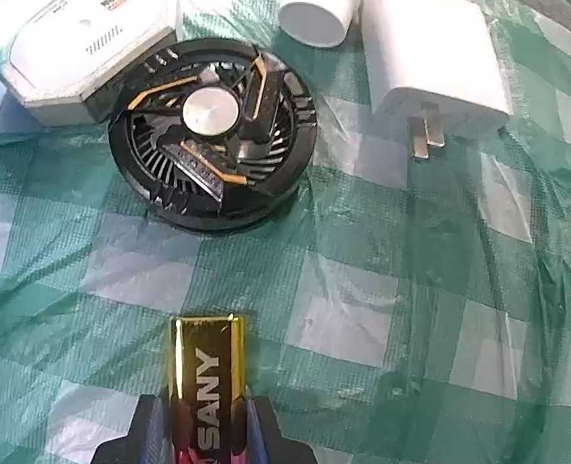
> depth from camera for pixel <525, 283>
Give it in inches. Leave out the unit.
5.5
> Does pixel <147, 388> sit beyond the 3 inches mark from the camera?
Yes.
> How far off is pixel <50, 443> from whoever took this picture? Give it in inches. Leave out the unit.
4.2
